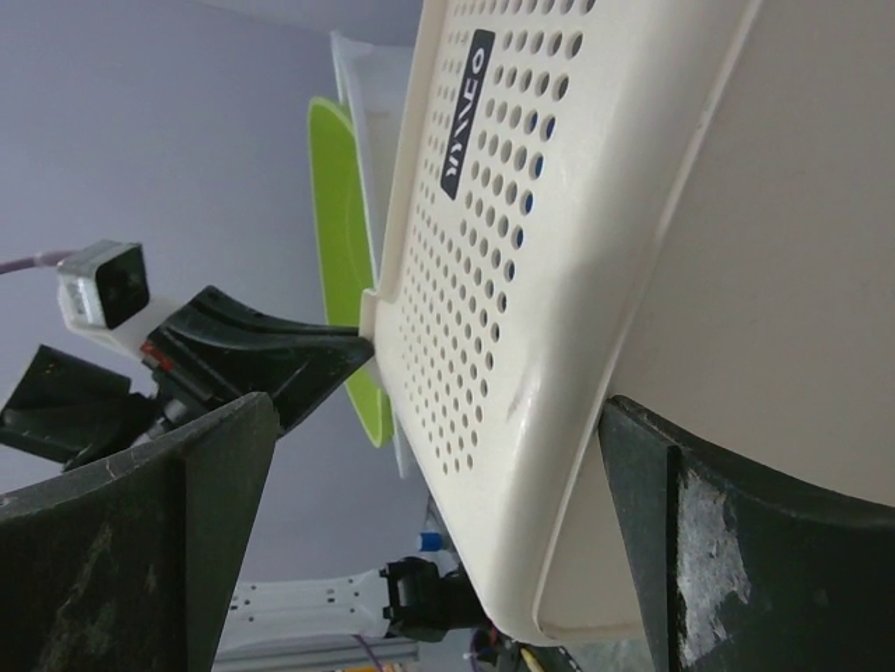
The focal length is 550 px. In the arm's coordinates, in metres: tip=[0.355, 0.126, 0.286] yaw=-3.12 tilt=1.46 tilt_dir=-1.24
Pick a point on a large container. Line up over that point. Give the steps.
Large container: pixel (560, 280)
Spot straight below the gripper: (506, 399)
Error right in the image: about 0.033 m
Error up in the image: about 0.022 m
Image right, in the arm's axes = (cos(yaw), sin(yaw)) = (cos(-3.12), sin(-3.12)) = (-1.000, -0.022)
Image up, in the arm's axes = (-sin(yaw), cos(yaw)) = (0.022, -1.000)
Move = error right * image right + error up * image up = 0.033 * (-1.000, -0.022) + 0.022 * (0.022, -1.000) = (-0.033, -0.023) m
Target = tip + move = (0.355, 0.126) + (-0.033, -0.023) = (0.322, 0.103) m
Distance to move = sqrt((-0.033)^2 + (-0.023)^2) = 0.040 m
Lined up before the move (within 0.02 m)? 0.040 >= 0.02, so no
